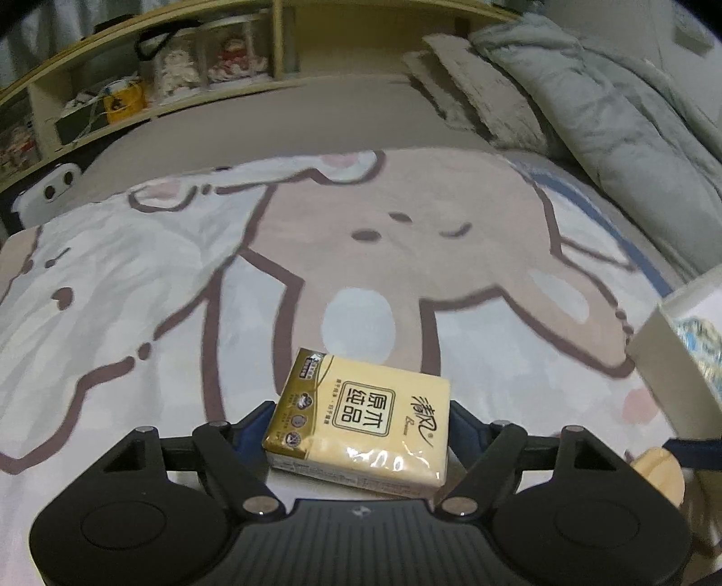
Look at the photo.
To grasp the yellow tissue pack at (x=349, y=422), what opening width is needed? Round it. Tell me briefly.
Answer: About 7 centimeters, judging by the image.
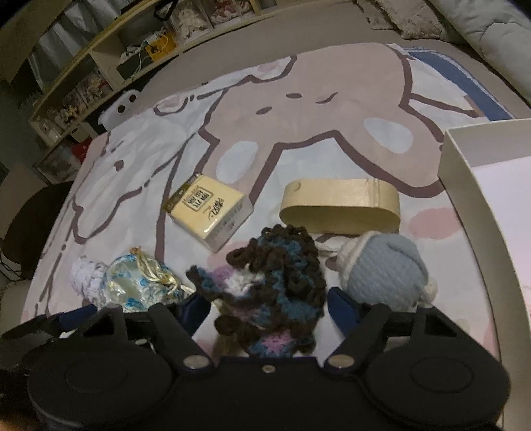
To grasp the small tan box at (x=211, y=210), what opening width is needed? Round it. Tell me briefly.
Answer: About 5 centimeters, judging by the image.
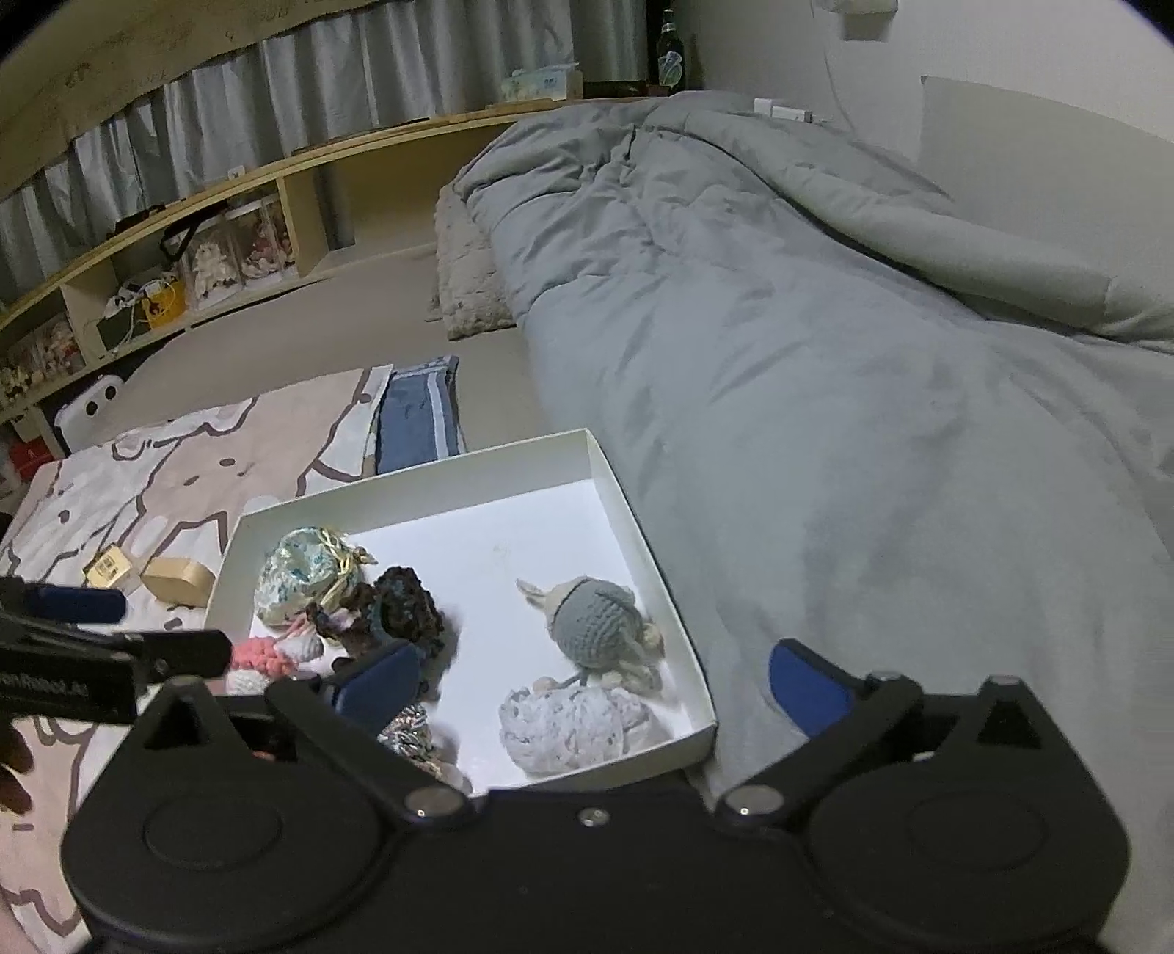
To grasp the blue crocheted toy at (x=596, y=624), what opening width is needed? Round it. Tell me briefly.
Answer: About 5 centimeters, judging by the image.
